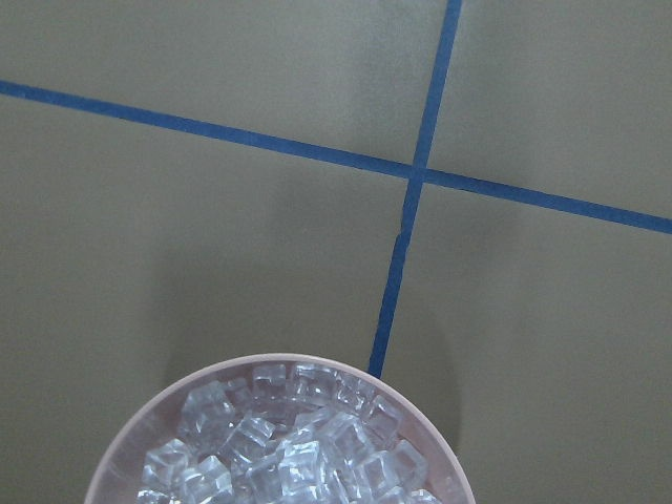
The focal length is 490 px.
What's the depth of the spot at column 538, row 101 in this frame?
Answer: Around 34.1 cm.
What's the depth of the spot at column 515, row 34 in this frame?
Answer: Around 34.3 cm.
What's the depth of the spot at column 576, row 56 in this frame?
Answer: Around 34.2 cm.
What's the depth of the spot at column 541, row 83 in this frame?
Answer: Around 34.1 cm.
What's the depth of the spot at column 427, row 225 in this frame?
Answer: Around 34.0 cm.
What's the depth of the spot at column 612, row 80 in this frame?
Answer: Around 34.0 cm.
